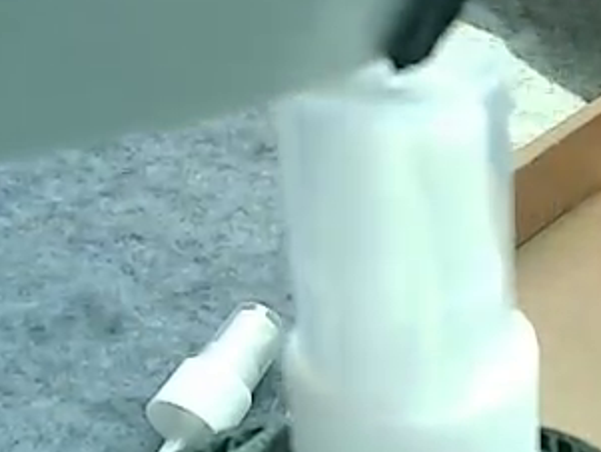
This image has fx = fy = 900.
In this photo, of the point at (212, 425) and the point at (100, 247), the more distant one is the point at (100, 247).
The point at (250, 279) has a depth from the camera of 28.7 cm.
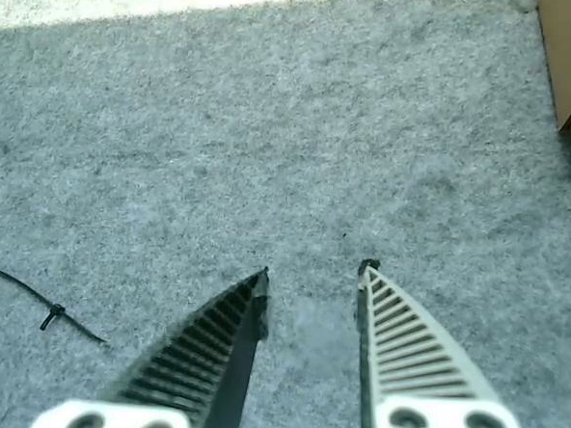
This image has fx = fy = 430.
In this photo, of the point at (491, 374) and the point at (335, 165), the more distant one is the point at (335, 165).
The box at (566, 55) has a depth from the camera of 18.5 cm.
